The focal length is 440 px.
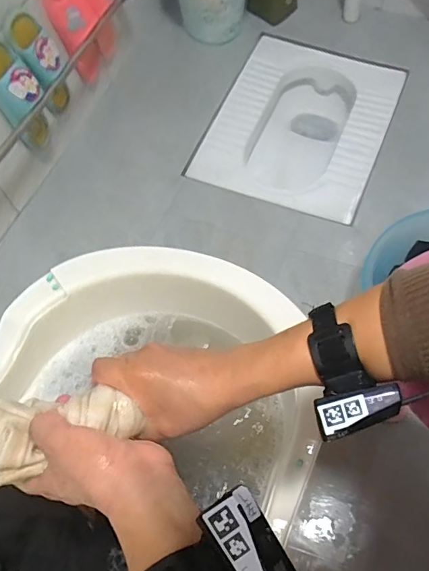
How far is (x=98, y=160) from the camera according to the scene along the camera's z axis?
1.21 metres

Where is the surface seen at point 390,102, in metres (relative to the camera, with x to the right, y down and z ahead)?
(0.495, -0.487, 1.273)

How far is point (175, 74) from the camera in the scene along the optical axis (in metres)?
1.39

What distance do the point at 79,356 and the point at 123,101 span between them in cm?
79.1

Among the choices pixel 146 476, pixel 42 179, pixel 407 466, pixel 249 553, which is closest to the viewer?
pixel 249 553

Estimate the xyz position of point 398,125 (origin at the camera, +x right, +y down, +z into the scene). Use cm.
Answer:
(50.4, -41.7, 122.7)

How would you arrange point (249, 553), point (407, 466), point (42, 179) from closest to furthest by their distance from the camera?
point (249, 553)
point (407, 466)
point (42, 179)

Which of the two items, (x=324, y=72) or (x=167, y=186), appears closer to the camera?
(x=167, y=186)

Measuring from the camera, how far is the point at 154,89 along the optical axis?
1360mm

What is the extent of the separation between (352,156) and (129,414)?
1.03 meters

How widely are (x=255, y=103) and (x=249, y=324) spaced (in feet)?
2.68

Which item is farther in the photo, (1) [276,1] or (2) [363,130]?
(1) [276,1]

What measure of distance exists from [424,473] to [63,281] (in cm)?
73.3

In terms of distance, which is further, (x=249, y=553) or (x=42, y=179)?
(x=42, y=179)

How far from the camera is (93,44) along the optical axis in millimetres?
1215

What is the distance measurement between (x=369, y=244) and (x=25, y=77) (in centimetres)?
78.0

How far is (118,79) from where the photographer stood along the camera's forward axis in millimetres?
1322

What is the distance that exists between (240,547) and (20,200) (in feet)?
3.42

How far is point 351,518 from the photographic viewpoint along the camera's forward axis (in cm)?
68.1

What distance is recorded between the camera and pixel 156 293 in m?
0.78

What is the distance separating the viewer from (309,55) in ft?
4.58

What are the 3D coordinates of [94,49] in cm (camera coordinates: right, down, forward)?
(-26.1, -52.4, 121.8)

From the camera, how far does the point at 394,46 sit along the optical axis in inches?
56.07
